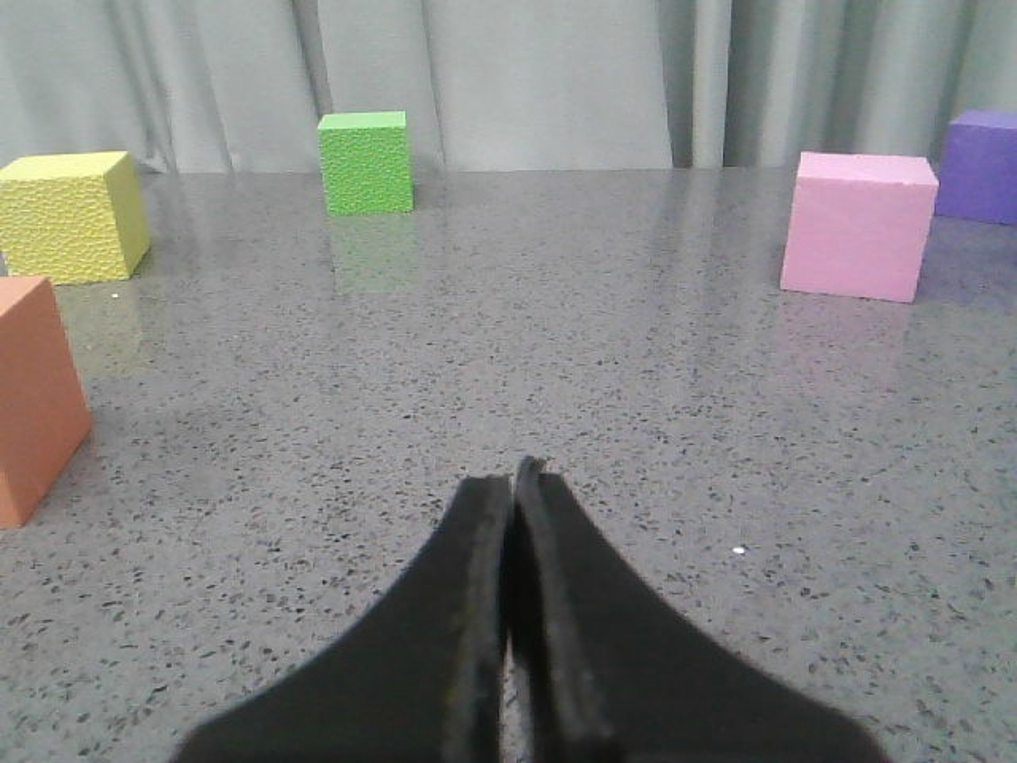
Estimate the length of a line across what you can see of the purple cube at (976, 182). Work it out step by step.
Real size ≈ 7.1 cm
Endpoints: (976, 112), (976, 220)
Size in the image = 220 − 112 = 108 px
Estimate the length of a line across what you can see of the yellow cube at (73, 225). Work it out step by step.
Real size ≈ 7.4 cm
Endpoints: (70, 155), (77, 282)
Size in the image = √((77 − 70)² + (282 − 155)²) = 127 px
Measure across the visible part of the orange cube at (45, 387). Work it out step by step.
Real size ≈ 7.3 cm
Endpoints: (45, 278), (45, 493)
Size in the image = 493 − 278 = 215 px
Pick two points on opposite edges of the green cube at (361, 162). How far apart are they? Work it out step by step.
Real size ≈ 6.0 cm
Endpoints: (321, 166), (408, 159)
Size in the image = √((408 − 321)² + (166 − 159)²) = 87 px
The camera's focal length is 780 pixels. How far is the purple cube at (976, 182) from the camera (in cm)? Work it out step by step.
Distance from the camera = focal length × real size / size in the image = 780 × 7.1 / 108 = 51.3 cm
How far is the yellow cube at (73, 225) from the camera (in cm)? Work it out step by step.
Distance from the camera = focal length × real size / size in the image = 780 × 7.4 / 127 = 45.4 cm
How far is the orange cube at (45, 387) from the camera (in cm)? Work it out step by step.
Distance from the camera = focal length × real size / size in the image = 780 × 7.3 / 215 = 26.5 cm
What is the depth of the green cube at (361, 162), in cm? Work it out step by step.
Distance from the camera = focal length × real size / size in the image = 780 × 6.0 / 87 = 53.8 cm
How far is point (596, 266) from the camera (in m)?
0.451
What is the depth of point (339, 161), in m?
0.538
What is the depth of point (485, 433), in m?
0.288
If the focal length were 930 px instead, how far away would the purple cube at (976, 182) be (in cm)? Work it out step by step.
Distance from the camera = focal length × real size / size in the image = 930 × 7.1 / 108 = 61.1 cm
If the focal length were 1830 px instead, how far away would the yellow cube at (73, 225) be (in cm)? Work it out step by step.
Distance from the camera = focal length × real size / size in the image = 1830 × 7.4 / 127 = 106.6 cm
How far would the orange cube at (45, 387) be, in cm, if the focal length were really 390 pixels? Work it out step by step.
Distance from the camera = focal length × real size / size in the image = 390 × 7.3 / 215 = 13.2 cm
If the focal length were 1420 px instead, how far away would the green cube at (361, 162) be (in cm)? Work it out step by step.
Distance from the camera = focal length × real size / size in the image = 1420 × 6.0 / 87 = 97.9 cm
